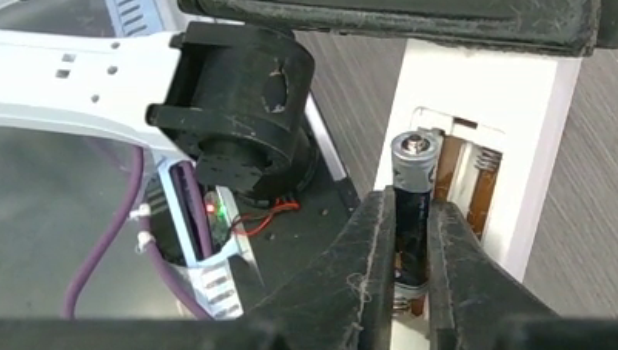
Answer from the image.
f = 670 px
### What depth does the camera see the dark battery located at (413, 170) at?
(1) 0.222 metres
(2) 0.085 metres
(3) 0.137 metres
(3) 0.137 metres

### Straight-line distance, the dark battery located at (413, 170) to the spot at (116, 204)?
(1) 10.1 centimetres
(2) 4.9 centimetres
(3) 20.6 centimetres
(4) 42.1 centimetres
(4) 42.1 centimetres

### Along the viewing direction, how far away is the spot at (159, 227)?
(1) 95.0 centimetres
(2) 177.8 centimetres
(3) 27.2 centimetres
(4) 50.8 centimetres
(4) 50.8 centimetres

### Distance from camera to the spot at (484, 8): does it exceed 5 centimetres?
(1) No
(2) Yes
(2) Yes

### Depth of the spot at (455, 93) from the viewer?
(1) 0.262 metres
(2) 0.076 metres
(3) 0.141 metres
(3) 0.141 metres

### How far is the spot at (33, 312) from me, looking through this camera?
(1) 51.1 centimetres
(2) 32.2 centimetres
(1) 51.1 centimetres

